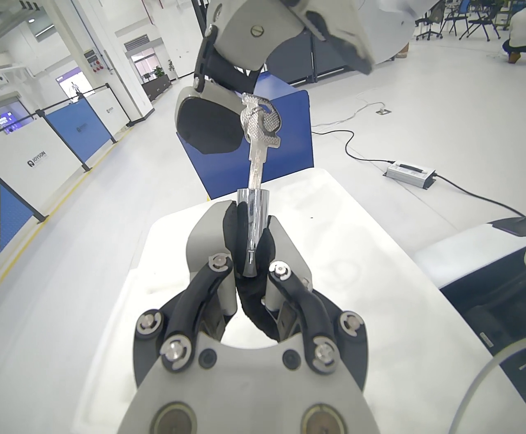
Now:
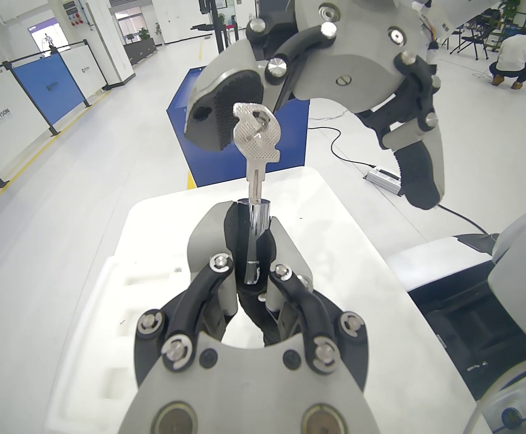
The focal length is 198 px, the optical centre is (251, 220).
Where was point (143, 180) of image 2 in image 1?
[166, 202]
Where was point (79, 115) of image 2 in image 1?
[107, 151]
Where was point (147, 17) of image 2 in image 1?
[160, 56]
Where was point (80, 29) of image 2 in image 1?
[102, 75]
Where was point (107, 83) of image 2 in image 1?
[130, 120]
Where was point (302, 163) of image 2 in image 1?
[311, 165]
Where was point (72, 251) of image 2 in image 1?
[106, 274]
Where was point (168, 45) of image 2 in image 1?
[181, 78]
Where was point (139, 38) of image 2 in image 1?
[155, 76]
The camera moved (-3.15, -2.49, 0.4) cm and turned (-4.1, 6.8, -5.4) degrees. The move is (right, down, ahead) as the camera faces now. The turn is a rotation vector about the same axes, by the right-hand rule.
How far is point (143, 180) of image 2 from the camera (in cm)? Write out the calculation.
Same point in image 1: (166, 202)
Lens distortion: small
Corrected for the turn = (166, 202) rotated by (4.1, -6.8, 5.4) degrees = (138, 176)
Parallax in x = 138 - 143 = -5 px, too small to triangulate
Estimated depth ≈ 181.2 cm
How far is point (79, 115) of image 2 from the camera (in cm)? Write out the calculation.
Same point in image 1: (107, 151)
Lens distortion: too large to triangulate
Estimated depth ≈ 369.6 cm
